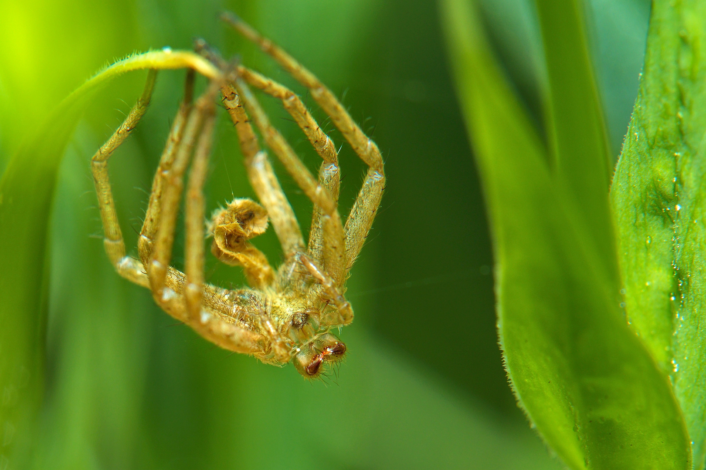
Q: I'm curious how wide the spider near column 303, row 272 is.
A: Best guess: 1.4 cm.
